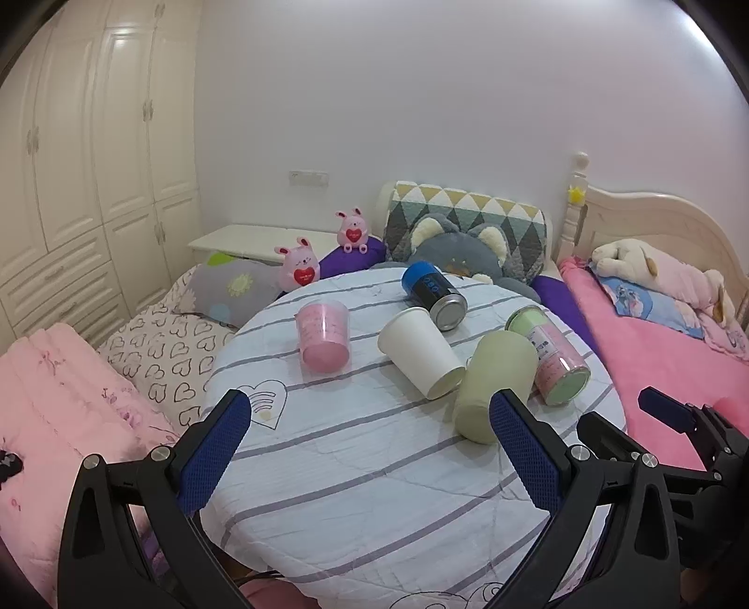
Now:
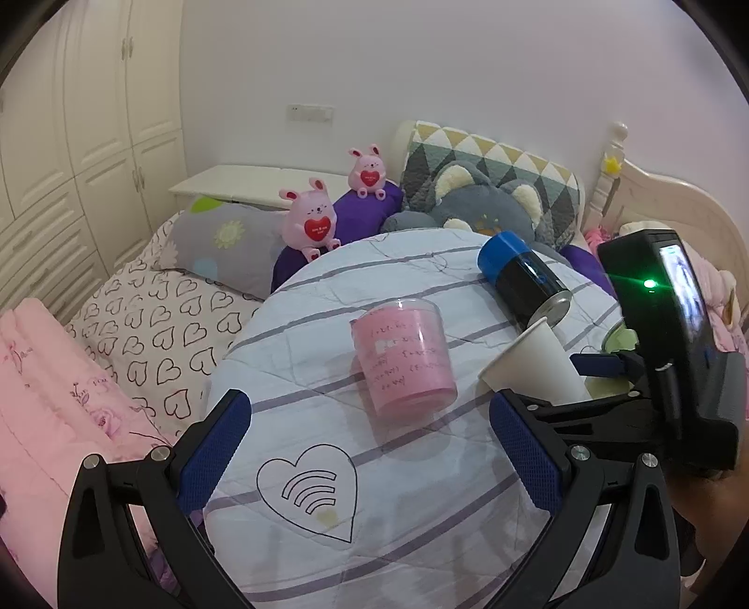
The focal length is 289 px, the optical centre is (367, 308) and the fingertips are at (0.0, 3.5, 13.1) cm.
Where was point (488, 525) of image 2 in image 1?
[364, 436]
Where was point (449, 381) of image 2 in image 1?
[342, 341]
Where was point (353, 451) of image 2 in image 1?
[288, 384]
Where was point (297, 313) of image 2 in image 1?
[272, 319]
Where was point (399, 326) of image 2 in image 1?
[315, 312]
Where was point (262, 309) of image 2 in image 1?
[252, 320]
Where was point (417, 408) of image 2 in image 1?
[323, 358]
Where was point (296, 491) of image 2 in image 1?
[251, 401]
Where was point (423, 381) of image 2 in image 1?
[321, 337]
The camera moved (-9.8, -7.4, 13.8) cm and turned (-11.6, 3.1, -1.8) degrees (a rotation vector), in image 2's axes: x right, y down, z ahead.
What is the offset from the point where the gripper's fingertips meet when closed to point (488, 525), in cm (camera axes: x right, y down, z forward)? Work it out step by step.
Match in image 1: (364, 436)
Lens distortion: too large to triangulate
Depth by eye ≈ 13.6 cm
Right of the camera ≈ 7.9 cm
Down from the camera ≈ 14.2 cm
From the fingertips = (right, down, depth) - fingertips = (7.9, 14.2, 13.6) - (0.0, 3.5, 13.1) = (7.9, 10.7, 0.5) cm
Between the fingers? no
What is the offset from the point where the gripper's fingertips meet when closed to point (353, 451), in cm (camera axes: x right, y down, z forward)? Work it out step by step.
Match in image 1: (288, 384)
Lens distortion: small
Without the rotation = (288, 384) rotated by (11.6, -3.1, 1.8) degrees = (272, 322)
Disparity in y = 322 - 451 = -129 px
Pixels from centre = 322 - 308 = 14 px
Depth = (focal length × move down - pixels from centre × move ahead) / disparity = (289 × (-7.4) - 14 × 13.8) / (-129) = (-2138.6 - 193.2) / (-129) = -2331.8 / (-129) = 18.1 cm
Right of the camera ≈ -1.0 cm
Down from the camera ≈ 9.8 cm
From the fingertips = (right, down, depth) - fingertips = (-1.0, 9.8, 18.1) - (0.0, 3.5, 13.1) = (-1.0, 6.3, 5.0) cm
Between the fingers? no
